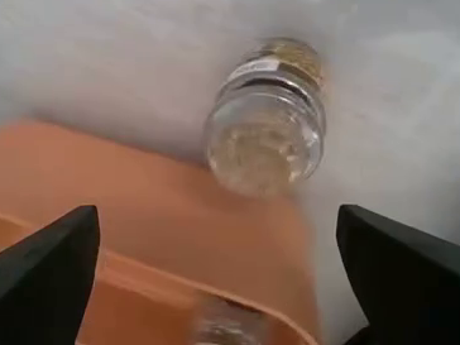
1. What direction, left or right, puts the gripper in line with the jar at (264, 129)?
right
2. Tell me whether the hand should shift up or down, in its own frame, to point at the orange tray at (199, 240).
down
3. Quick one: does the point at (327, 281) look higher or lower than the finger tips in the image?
lower
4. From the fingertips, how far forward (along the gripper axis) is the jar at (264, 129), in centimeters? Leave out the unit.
2.3
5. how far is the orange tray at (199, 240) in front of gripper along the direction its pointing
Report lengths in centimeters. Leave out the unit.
4.4
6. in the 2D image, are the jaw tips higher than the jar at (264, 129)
no
